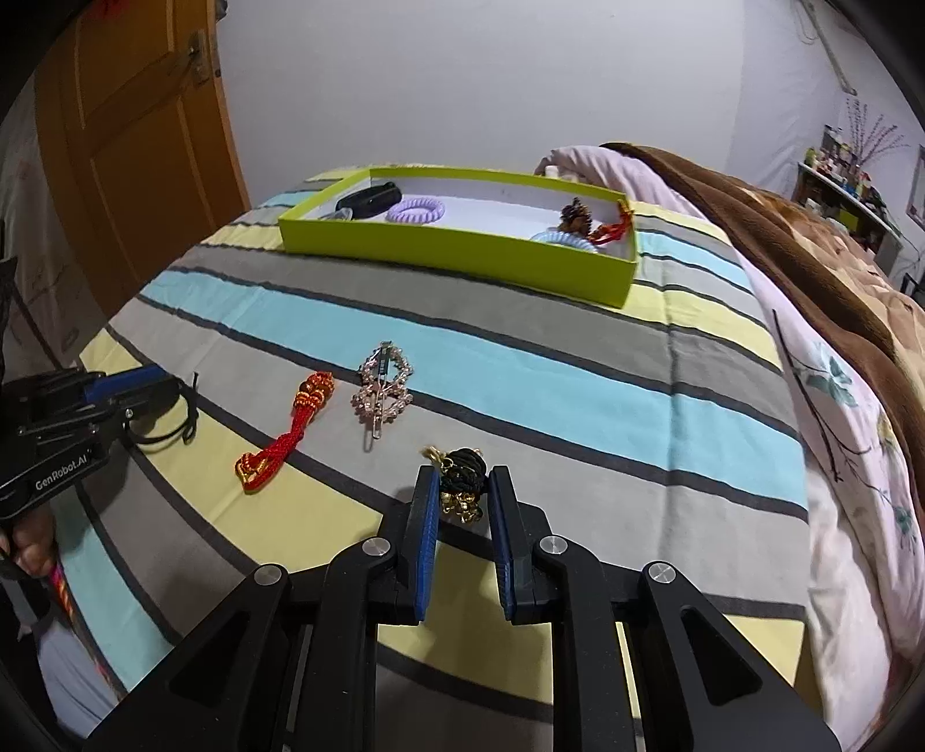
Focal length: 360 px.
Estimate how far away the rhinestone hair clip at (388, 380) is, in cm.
17.5
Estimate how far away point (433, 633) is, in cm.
9.9
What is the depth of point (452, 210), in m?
0.306
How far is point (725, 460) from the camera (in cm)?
13.1
